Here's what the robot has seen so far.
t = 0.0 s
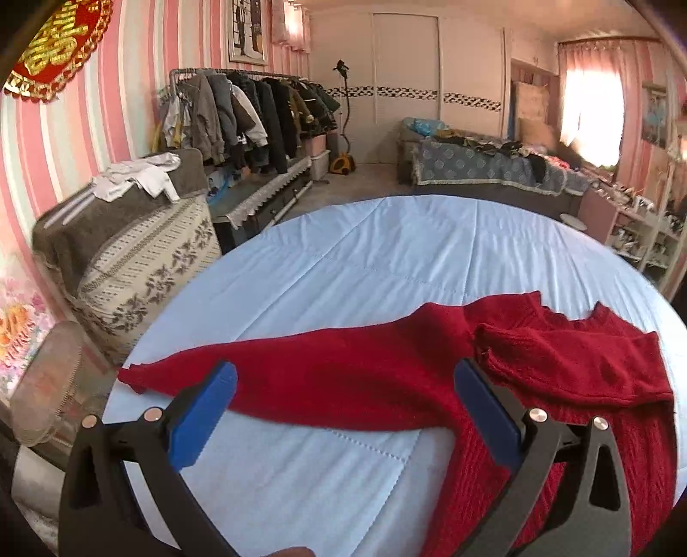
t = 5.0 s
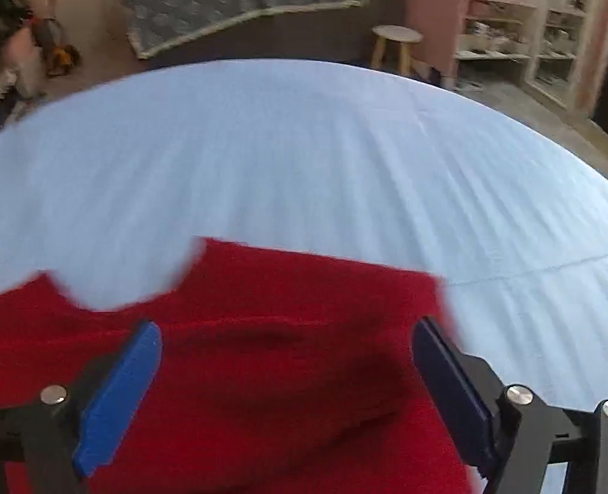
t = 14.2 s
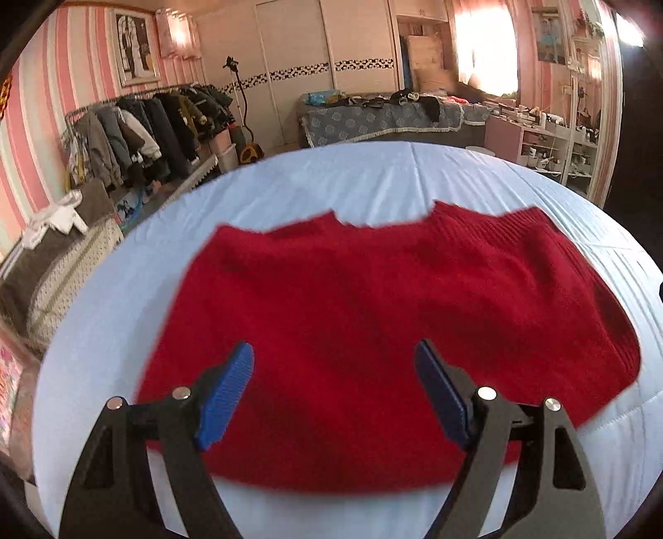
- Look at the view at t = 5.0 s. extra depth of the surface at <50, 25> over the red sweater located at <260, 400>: 85 in
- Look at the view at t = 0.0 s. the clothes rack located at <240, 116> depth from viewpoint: 45 in
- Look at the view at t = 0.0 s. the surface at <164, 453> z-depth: 2 in
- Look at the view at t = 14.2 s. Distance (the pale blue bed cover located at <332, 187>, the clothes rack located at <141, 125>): 61 in
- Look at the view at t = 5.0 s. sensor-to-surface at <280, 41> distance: 73 in
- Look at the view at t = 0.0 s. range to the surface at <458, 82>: 106 in
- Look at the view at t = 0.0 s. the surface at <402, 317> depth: 13 in
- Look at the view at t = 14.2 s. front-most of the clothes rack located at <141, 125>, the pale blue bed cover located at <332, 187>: The pale blue bed cover
